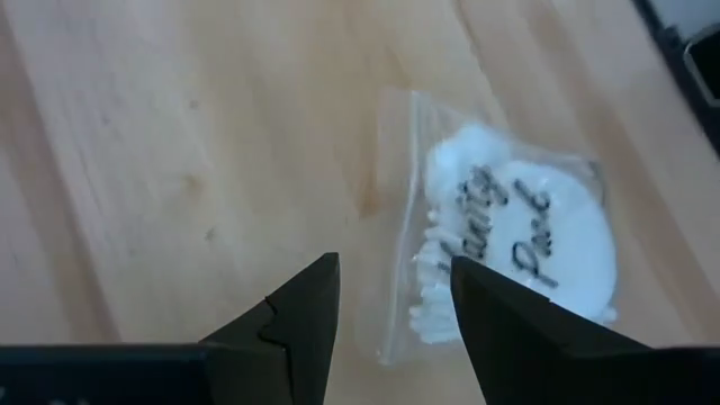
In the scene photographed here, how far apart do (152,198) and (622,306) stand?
22.8 centimetres

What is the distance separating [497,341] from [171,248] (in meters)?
0.115

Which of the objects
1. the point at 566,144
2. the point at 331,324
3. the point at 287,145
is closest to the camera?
the point at 331,324

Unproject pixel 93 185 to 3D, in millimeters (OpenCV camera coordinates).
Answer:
(-98, -7, 131)

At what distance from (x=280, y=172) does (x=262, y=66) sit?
0.050 m

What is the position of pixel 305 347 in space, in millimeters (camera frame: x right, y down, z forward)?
(-11, 26, 67)

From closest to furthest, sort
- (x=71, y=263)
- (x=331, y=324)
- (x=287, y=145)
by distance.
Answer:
(x=331, y=324)
(x=71, y=263)
(x=287, y=145)

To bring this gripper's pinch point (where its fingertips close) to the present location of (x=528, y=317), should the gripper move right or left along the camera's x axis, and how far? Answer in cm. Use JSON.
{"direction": "right", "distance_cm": 2.1}

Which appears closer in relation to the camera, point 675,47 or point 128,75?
point 128,75

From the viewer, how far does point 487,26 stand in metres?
0.209

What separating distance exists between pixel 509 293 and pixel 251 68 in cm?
14.0

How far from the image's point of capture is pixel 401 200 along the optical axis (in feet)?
0.544

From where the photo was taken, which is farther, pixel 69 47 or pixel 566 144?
pixel 566 144

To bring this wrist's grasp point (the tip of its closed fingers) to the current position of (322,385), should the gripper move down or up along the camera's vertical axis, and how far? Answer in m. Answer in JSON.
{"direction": "down", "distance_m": 0.022}

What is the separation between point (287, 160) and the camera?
155 mm

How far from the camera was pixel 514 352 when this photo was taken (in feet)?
0.231

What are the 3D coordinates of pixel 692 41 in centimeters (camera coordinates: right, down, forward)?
(20.6, -10.3, 22.6)

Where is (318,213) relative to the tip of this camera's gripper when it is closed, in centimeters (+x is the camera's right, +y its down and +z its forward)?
(-2.9, -1.6, 4.4)

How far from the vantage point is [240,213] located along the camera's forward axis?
0.473 feet

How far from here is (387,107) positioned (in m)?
0.175

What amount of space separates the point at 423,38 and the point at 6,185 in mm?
188

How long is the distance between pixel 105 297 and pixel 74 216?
3.1 cm

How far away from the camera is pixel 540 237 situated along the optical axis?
0.554 feet

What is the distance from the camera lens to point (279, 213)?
0.487ft

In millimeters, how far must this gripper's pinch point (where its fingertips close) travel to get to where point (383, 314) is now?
49

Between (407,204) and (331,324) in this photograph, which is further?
(407,204)

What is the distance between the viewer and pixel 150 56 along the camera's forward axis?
0.148m
